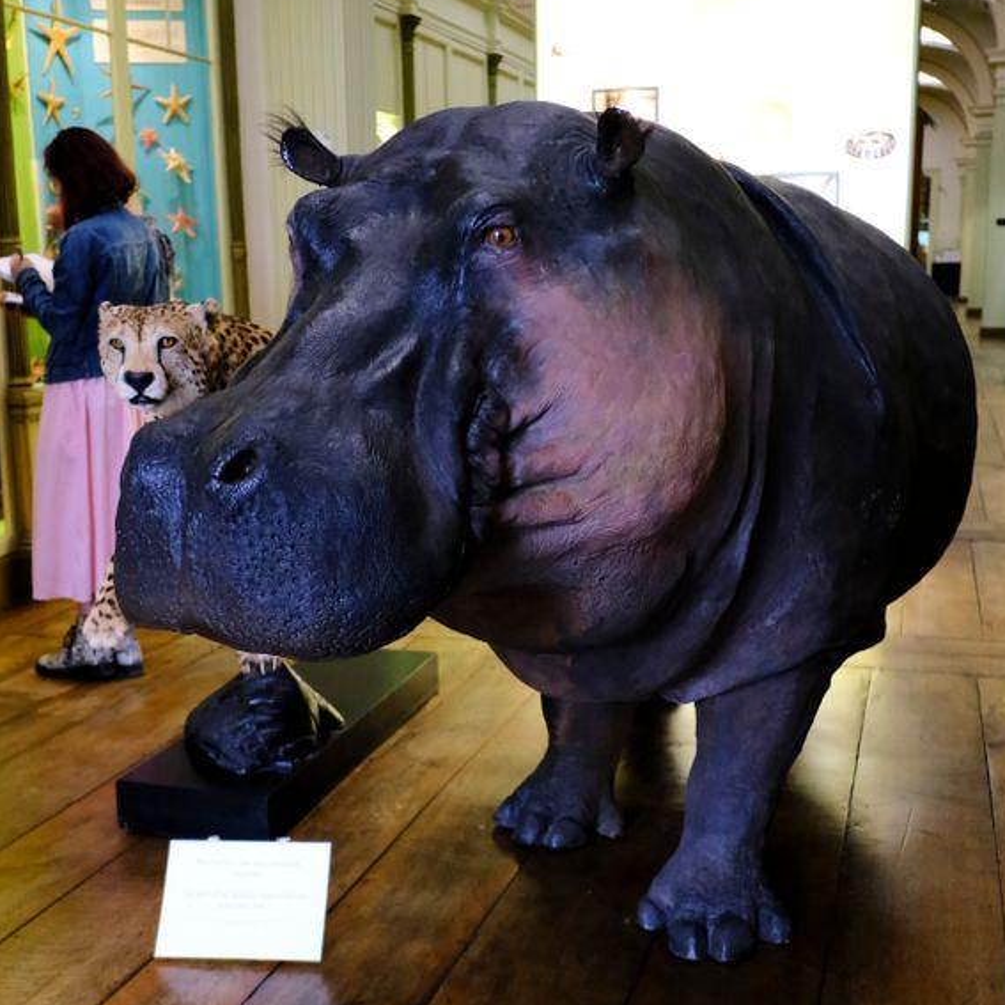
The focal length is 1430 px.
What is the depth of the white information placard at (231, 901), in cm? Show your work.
Endpoints: (160, 901), (328, 901)
True span ≈ 24.7 cm
Span in the image = 328 - 160 = 168 px
Depth = focal length × true span / span in the image = 1430 × 24.7 / 168 = 210.2 cm
